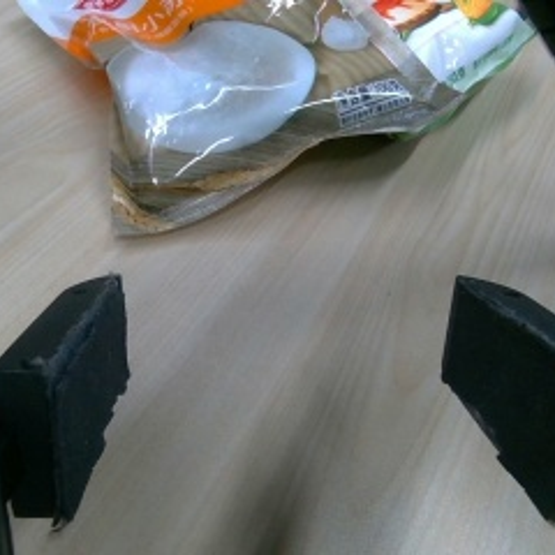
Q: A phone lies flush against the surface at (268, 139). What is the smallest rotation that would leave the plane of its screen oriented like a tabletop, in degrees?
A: 53
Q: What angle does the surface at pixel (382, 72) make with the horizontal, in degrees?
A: 10
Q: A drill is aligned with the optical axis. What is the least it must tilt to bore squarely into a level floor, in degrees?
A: 39
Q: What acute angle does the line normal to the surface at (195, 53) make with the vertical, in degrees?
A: 12
